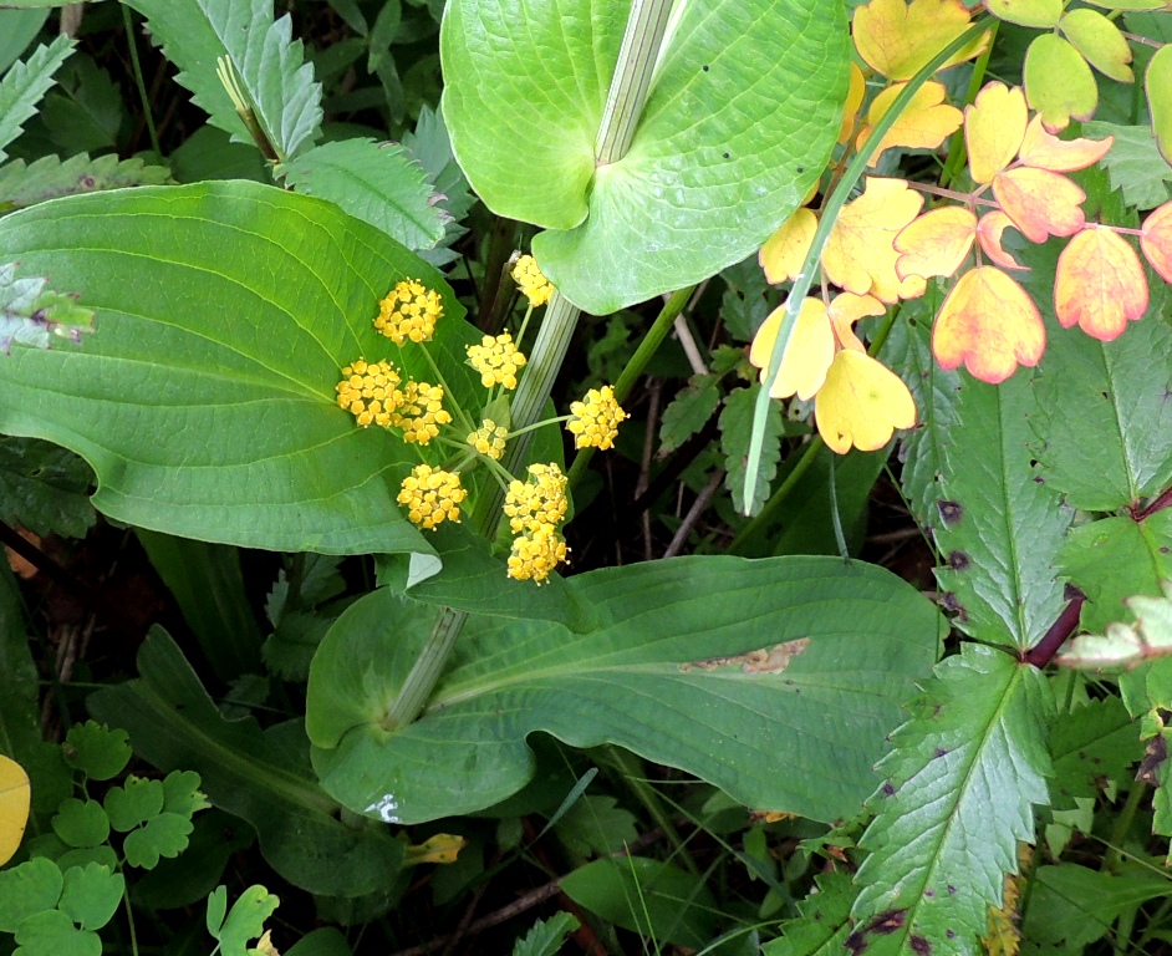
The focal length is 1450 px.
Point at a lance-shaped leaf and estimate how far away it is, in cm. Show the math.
Position in the image: (635, 686)
Endpoints: (306, 726), (933, 651)
Span in pixels = sqrt((933 - 306)**2 + (726 - 651)**2) = 631 px
Physical span ~ 13.3 cm
Distance from the camera = focal length * physical span / span in pixels = 1450 * 13.3 / 631 = 30.6 cm
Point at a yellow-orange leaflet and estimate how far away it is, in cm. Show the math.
Position in the image: (874, 242)
Endpoints: (864, 294), (885, 179)
Span in pixels = sqrt((885 - 864)**2 + (294 - 179)**2) = 117 px
Physical span ~ 1.9 cm
Distance from the camera = focal length * physical span / span in pixels = 1450 * 1.9 / 117 = 23.5 cm
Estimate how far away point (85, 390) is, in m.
0.23
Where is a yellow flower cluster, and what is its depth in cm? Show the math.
Position in the image: (536, 523)
Endpoints: (533, 579), (541, 464)
Span in pixels = sqrt((541 - 533)**2 + (579 - 464)**2) = 115 px
Physical span ~ 2.0 cm
Distance from the camera = focal length * physical span / span in pixels = 1450 * 2.0 / 115 = 25.2 cm
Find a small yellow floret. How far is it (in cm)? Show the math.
Position in the image: (370, 392)
Endpoints: (355, 362), (387, 426)
Span in pixels = sqrt((387 - 355)**2 + (426 - 362)**2) = 72 px
Physical span ~ 1.3 cm
Distance from the camera = focal length * physical span / span in pixels = 1450 * 1.3 / 72 = 26.2 cm
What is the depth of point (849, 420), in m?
0.24
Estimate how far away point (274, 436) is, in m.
0.25
